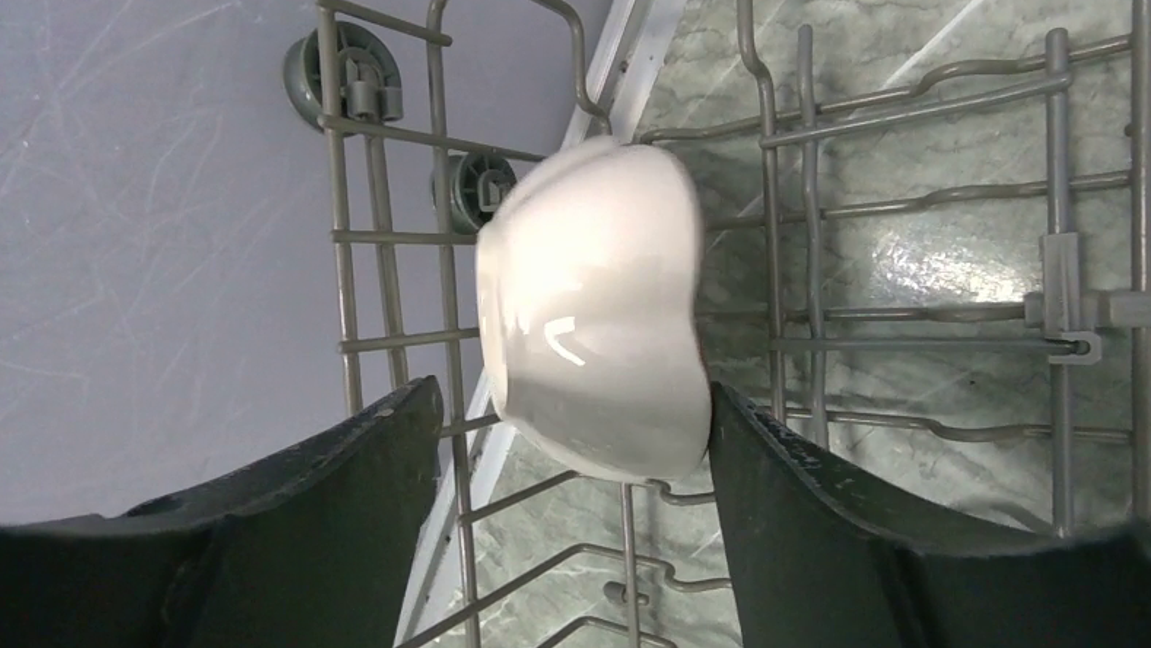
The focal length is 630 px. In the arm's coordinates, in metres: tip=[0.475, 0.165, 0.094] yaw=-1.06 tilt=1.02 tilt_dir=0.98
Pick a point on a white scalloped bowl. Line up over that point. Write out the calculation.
White scalloped bowl: pixel (590, 243)
Spot straight below the gripper: (573, 394)
Offset right in the picture ≈ 0.020 m
Offset up in the picture ≈ 0.034 m
Picture right, in the arm's axes = (cos(yaw), sin(yaw)) = (cos(-1.06), sin(-1.06)) = (0.489, -0.872)
Picture up, in the arm's axes = (-sin(yaw), cos(yaw)) = (0.872, 0.489)
Move = offset right * picture right + offset up * picture up = 0.020 * (0.489, -0.872) + 0.034 * (0.872, 0.489) = (0.039, -0.001) m
Goal = tip + move = (0.475, 0.165) + (0.039, -0.001) = (0.514, 0.164) m
Distance to move = sqrt(0.039^2 + (-0.001)^2) = 0.039 m
Lined up already (within 0.02 m)? 0.039 >= 0.02, so no
